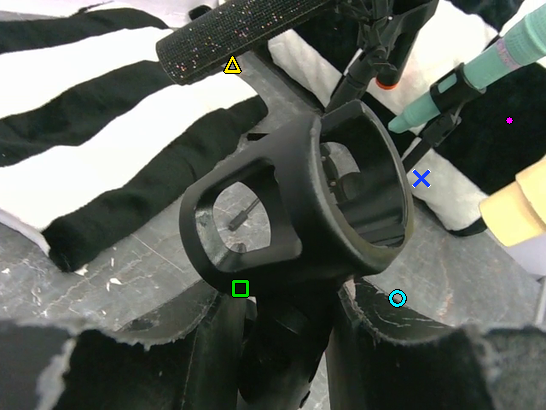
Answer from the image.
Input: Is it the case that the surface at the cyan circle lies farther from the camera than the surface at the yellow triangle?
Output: nope
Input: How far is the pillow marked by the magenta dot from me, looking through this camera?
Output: about 462 mm
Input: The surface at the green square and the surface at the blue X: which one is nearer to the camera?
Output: the surface at the green square
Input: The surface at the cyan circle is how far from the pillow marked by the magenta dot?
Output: about 275 mm
